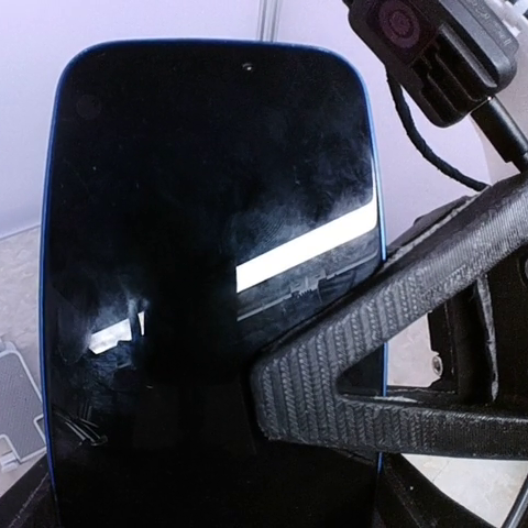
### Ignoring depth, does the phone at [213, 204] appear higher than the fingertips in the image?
Yes.

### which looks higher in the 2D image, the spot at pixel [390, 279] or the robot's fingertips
In the 2D image, the spot at pixel [390, 279] appears higher than the robot's fingertips.

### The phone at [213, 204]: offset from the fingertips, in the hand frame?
0.1 cm left, 6.5 cm up and 0.9 cm forward, gripper frame.

